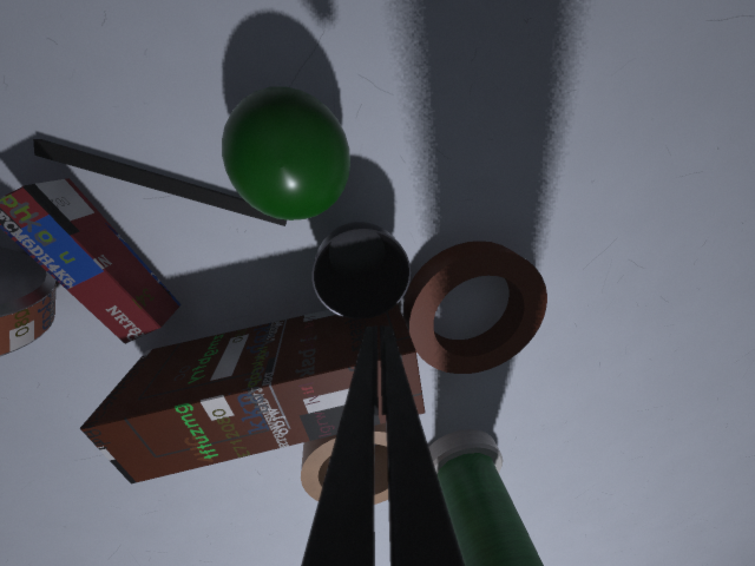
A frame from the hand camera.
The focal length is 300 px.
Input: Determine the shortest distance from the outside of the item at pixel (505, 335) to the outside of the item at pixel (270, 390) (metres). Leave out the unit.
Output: 0.004
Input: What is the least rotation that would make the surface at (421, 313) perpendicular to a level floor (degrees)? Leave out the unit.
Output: 90
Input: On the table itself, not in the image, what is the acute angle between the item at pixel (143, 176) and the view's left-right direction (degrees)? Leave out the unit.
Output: 19
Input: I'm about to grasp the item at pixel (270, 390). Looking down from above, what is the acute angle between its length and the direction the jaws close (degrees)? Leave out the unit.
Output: 9
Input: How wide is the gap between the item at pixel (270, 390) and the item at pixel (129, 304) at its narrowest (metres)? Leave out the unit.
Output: 0.025
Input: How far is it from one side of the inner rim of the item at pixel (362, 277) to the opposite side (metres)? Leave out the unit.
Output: 0.060
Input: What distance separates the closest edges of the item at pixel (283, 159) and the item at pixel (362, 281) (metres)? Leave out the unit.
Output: 0.014
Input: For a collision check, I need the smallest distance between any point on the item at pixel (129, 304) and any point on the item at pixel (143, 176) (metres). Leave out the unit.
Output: 0.009
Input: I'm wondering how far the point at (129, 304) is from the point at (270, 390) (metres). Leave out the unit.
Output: 0.106
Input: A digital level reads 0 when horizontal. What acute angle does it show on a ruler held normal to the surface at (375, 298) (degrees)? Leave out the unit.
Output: 8
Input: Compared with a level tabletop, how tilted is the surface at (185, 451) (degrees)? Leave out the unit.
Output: 0
